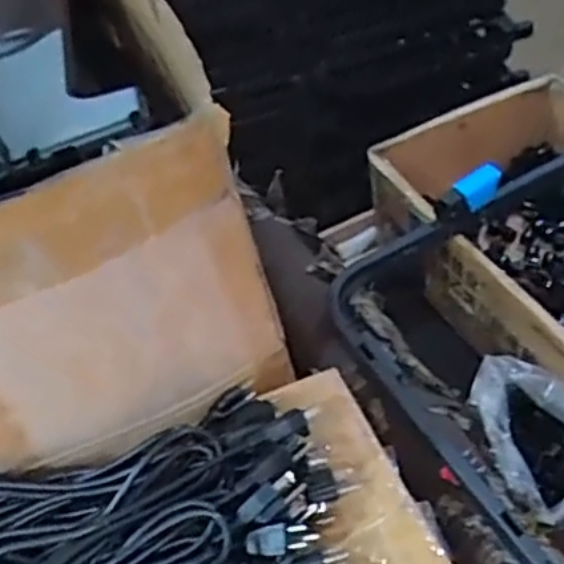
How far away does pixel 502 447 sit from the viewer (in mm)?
779

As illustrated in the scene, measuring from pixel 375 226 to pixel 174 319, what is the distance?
0.641 m

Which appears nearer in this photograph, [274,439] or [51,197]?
[51,197]

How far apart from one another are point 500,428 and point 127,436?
37.1cm

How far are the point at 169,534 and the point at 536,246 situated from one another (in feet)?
2.478

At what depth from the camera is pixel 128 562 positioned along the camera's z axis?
0.601 m

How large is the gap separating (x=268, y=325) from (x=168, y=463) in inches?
6.77

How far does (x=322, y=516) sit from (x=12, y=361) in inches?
11.07

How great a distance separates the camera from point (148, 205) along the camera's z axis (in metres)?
0.613

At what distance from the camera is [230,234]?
0.676 meters

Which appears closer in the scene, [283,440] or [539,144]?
[283,440]

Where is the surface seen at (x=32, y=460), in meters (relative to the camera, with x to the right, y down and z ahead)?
(-0.222, 0.160, 0.714)

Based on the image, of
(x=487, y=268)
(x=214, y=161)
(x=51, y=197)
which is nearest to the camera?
(x=51, y=197)

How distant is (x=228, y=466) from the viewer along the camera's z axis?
654 mm

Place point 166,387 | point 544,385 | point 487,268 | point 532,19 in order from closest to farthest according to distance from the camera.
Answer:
1. point 166,387
2. point 544,385
3. point 487,268
4. point 532,19

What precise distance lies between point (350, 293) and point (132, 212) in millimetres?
390

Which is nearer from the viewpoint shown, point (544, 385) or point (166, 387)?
point (166, 387)

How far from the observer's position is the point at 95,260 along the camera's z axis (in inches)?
24.53

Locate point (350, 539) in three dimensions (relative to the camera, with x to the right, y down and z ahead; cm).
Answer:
(5.6, 21.2, 64.1)

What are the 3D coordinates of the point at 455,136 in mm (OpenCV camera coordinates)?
(269, -226, 1217)

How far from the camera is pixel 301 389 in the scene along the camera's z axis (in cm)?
75.8

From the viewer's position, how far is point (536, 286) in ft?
3.659

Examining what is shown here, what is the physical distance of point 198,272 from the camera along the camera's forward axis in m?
0.686
